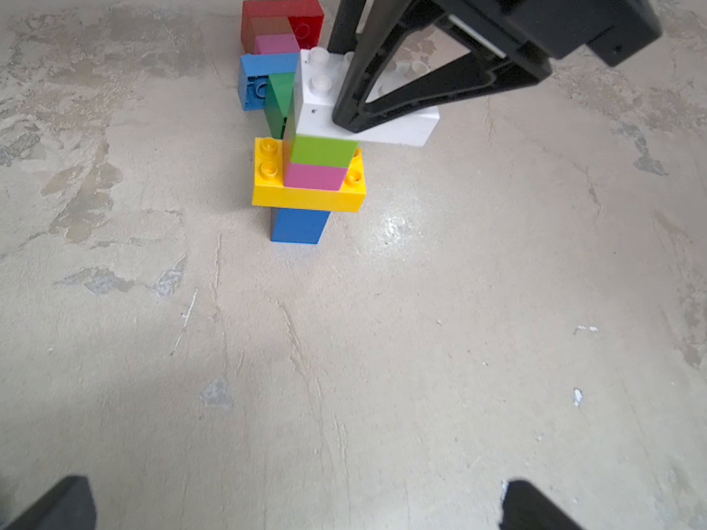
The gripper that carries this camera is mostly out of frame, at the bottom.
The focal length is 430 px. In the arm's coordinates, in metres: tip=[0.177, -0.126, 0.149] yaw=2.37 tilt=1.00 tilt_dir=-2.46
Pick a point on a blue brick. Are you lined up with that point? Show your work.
Blue brick: pixel (298, 225)
Where the gripper would land if lowered straight down: (254, 509)
Error right in the image ≈ 0.017 m
Error up in the image ≈ 0.145 m
Image right, in the arm's axes = (cos(yaw), sin(yaw)) = (cos(2.37), sin(2.37)) = (-0.717, 0.697)
Image up, in the arm's axes = (-sin(yaw), cos(yaw)) = (-0.697, -0.717)
Move = error right × image right + error up × image up = 0.017 × (-0.717, 0.697) + 0.145 × (-0.697, -0.717) = (-0.113, -0.092) m
Target = tip + move = (0.177, -0.126) + (-0.113, -0.092) = (0.064, -0.218) m
Distance to move = √((-0.113)² + (-0.092)²) = 0.146 m
Lined up (within 0.02 m)? 0.146 ≥ 0.02, so no
